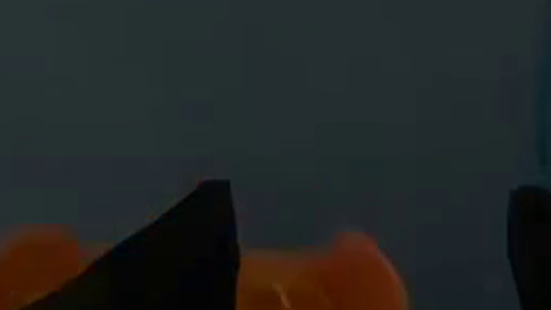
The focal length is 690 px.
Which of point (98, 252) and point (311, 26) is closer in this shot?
point (98, 252)

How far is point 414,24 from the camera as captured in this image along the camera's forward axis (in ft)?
1.23

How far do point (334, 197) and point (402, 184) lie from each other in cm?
3.2

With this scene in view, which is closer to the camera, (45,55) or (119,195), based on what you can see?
(119,195)

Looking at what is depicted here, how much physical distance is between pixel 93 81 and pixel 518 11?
23.8 cm

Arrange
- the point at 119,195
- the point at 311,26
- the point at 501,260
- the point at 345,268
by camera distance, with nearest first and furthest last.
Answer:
the point at 345,268, the point at 501,260, the point at 119,195, the point at 311,26

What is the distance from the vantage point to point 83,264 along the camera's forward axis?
27.7cm

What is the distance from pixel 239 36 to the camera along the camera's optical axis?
0.38 meters

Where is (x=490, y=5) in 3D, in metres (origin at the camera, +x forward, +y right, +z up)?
(0.376, 0.122, 0.085)

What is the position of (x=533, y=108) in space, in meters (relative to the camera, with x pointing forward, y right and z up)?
(0.336, 0.130, 0.023)

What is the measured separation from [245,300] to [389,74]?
0.15 metres

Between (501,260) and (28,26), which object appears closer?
(501,260)

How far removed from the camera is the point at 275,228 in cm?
31.7

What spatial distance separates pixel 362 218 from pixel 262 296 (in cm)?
6.6

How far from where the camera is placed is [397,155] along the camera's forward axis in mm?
330

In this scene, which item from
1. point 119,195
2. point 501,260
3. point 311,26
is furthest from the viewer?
point 311,26

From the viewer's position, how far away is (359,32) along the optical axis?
1.232 feet

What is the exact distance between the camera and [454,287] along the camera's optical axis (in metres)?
0.29

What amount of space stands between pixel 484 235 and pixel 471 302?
0.106 feet

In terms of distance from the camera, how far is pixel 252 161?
0.34m

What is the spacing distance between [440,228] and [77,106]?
198 mm

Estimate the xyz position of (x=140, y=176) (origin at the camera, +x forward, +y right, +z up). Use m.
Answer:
(0.340, -0.065, -0.010)

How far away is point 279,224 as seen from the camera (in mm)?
317
